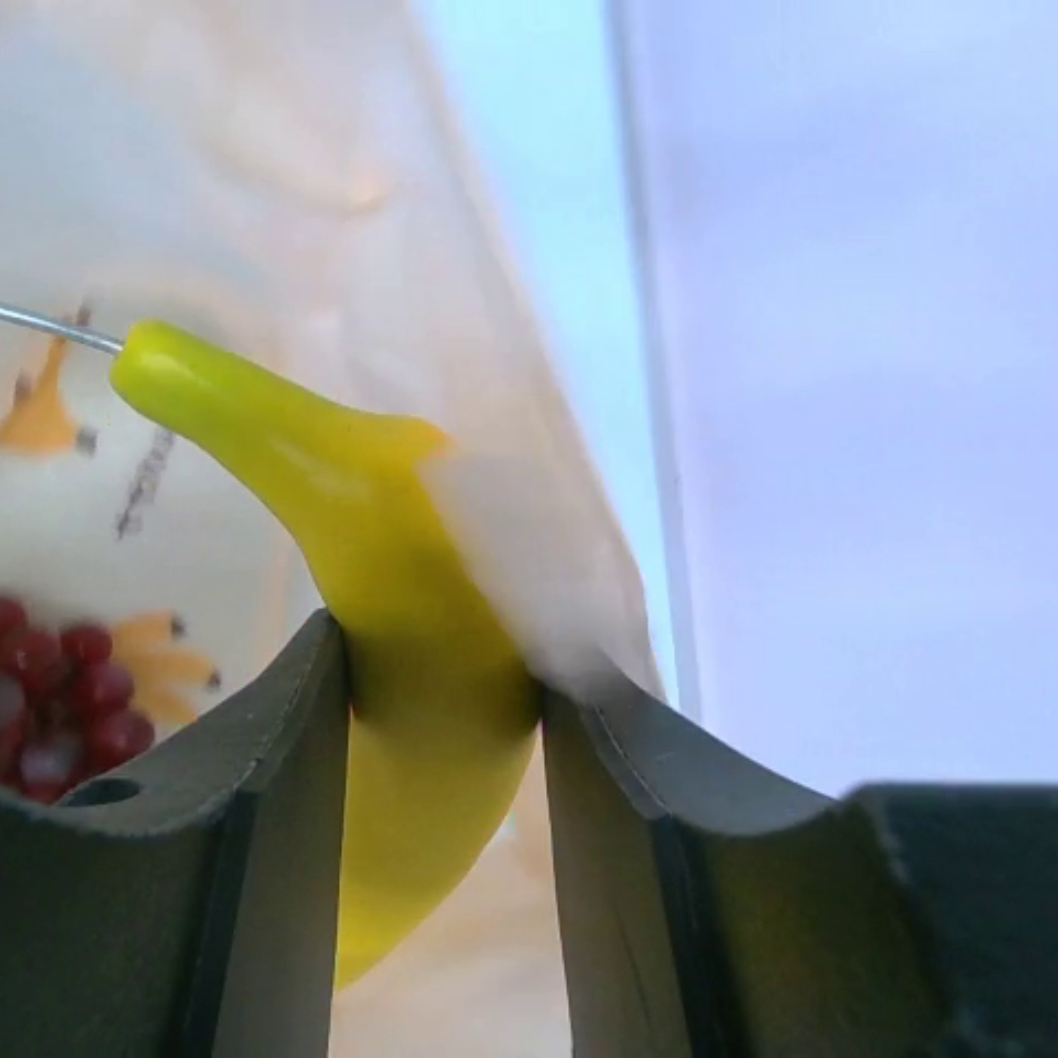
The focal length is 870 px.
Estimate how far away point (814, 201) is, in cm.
42.6
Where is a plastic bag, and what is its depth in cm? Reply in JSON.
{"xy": [241, 175], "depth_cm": 36.3}
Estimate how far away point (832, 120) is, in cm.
41.1
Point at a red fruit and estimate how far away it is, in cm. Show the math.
Position in the image: (104, 684)
Opposite edges: (68, 700), (131, 679)
Size in pixels = √((131 − 68)² + (700 − 679)²) = 66 px
Actual size ≈ 2.3 cm
Distance = focal length × actual size ÷ size in pixels = 870 × 2.3 ÷ 66 = 30.3 cm
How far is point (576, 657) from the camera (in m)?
0.119
